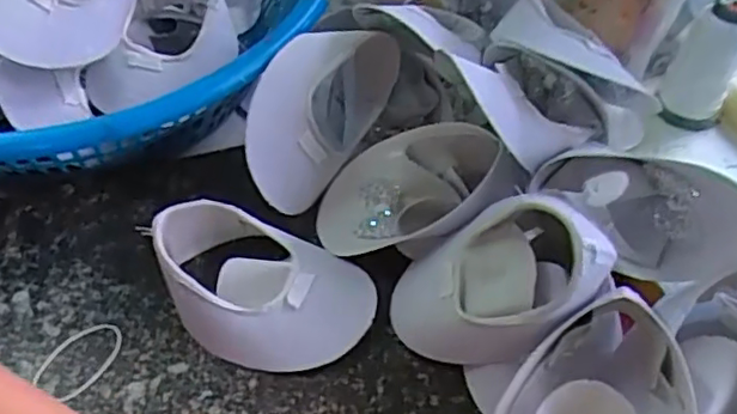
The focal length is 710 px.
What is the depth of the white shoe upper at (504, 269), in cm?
46.7
